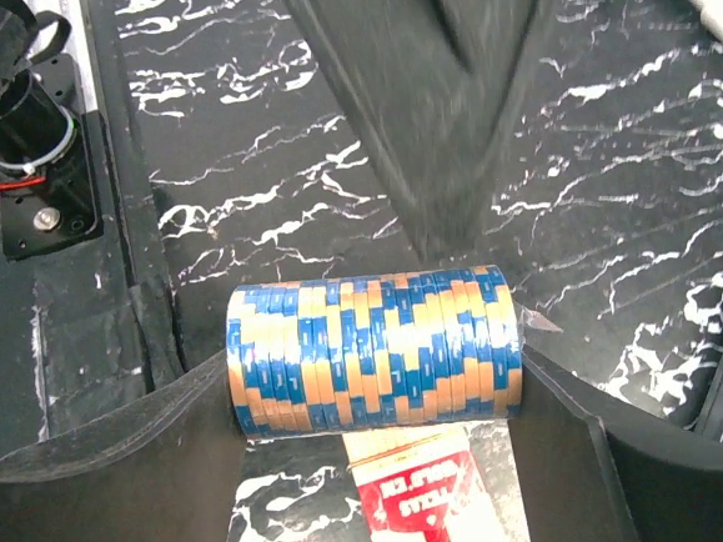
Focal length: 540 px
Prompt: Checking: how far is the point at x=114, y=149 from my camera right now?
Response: 0.443m

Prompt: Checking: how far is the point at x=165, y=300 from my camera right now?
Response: 0.372m

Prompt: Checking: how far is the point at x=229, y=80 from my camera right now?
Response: 0.462m

